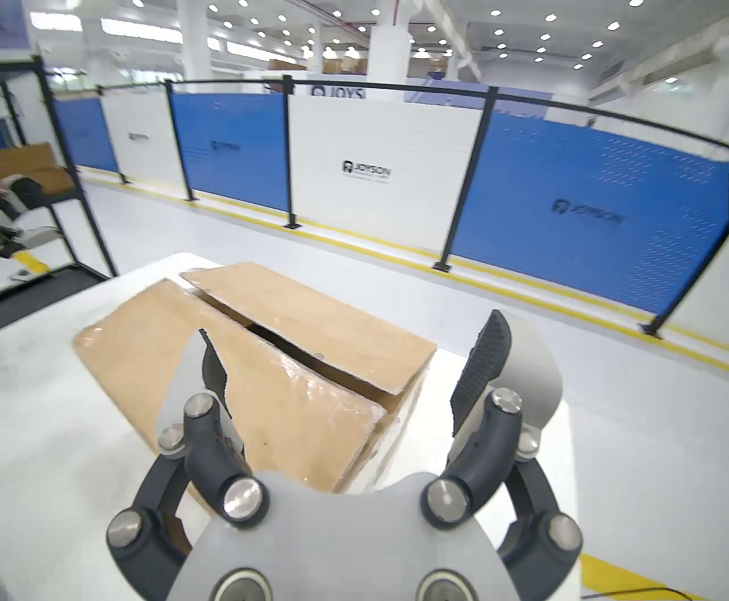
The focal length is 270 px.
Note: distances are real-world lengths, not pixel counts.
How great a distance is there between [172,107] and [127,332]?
305.3 centimetres

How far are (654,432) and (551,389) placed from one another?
1.667 metres

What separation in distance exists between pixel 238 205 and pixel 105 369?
109.48 inches

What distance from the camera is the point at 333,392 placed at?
223mm

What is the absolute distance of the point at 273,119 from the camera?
6.961ft

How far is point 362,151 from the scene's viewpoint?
2.018 meters

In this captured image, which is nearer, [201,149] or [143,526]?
[143,526]

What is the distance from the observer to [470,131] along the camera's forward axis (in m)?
1.665

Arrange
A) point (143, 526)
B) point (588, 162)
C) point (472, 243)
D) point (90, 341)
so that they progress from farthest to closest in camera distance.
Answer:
point (472, 243) → point (588, 162) → point (90, 341) → point (143, 526)

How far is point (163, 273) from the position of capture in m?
0.697

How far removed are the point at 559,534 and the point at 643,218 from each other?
2.176m

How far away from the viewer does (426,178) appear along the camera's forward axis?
6.301 ft

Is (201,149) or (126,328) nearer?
(126,328)

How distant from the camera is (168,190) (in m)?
2.822

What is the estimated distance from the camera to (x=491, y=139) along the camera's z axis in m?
1.633

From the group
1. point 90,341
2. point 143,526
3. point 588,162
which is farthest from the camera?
point 588,162

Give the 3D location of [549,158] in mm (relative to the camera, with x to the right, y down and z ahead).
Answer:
(1113, -811, 1550)

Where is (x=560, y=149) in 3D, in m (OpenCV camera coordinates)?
(1.150, -0.846, 1.506)

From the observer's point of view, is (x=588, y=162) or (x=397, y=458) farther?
(x=588, y=162)

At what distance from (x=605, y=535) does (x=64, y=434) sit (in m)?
1.349

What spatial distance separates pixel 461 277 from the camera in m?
1.969

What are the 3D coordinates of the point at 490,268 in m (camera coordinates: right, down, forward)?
(0.957, -0.211, 2.011)

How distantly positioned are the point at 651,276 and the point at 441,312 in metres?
1.323
